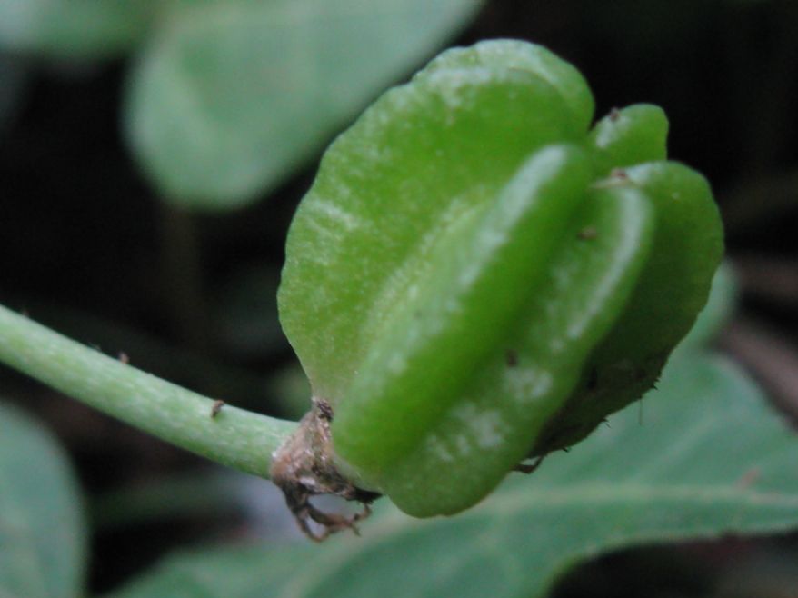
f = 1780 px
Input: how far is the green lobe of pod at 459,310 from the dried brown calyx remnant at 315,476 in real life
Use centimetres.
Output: About 1.3 centimeters.
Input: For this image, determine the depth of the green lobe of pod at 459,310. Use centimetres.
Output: About 7.3 centimeters.
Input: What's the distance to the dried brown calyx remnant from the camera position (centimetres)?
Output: About 8.2 centimeters.
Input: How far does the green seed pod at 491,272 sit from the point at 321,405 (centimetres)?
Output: About 1.4 centimeters.
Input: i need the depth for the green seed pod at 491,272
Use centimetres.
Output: About 7.2 centimeters.
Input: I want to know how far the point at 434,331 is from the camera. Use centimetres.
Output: About 7.4 centimeters.
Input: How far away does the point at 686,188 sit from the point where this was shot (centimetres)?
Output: About 7.6 centimeters.
